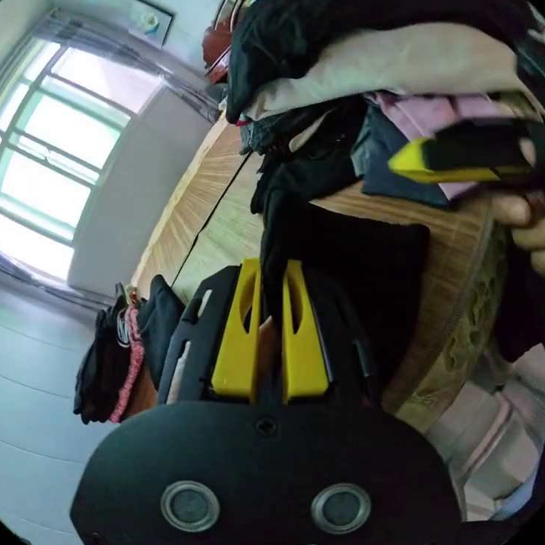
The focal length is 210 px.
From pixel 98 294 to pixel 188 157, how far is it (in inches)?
78.17

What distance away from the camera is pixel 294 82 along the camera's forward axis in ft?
1.227

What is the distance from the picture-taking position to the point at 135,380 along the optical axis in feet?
2.680

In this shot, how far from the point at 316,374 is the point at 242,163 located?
87.4 centimetres

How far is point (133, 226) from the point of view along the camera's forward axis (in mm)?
2000

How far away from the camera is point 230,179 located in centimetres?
80.8

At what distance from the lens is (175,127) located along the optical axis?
185.8 cm

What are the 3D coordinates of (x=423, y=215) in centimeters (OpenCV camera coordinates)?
(23.1, -8.4, 26.4)

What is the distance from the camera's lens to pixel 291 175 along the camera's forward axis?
19.84 inches

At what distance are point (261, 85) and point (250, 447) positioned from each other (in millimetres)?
664

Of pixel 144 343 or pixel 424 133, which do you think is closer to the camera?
pixel 424 133

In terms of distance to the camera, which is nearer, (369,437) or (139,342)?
(369,437)

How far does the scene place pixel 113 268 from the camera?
2.027 metres

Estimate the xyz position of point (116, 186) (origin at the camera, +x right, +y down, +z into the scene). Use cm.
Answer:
(-167.0, -91.1, 175.1)

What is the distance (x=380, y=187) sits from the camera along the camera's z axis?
316 millimetres

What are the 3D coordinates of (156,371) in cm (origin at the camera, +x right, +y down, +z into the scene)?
(-37.0, 32.0, 56.8)

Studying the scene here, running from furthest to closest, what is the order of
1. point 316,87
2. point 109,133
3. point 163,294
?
point 109,133 > point 163,294 > point 316,87

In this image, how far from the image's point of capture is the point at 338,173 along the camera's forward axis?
1.290 ft

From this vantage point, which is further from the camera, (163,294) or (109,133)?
(109,133)

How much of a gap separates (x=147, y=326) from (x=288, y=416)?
0.828 meters

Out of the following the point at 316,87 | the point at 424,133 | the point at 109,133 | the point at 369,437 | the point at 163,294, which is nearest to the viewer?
the point at 369,437

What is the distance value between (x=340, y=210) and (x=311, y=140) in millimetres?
262

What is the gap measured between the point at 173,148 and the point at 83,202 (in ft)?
3.947
